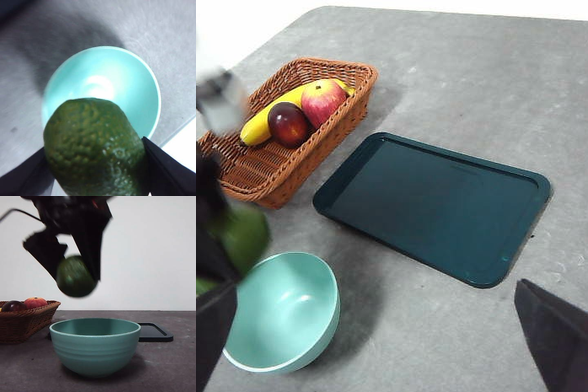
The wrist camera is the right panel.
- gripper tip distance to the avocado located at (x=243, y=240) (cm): 20.0
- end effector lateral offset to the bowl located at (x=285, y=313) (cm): left 9.7
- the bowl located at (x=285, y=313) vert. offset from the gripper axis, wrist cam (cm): down 18.9
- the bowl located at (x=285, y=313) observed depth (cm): 41.0
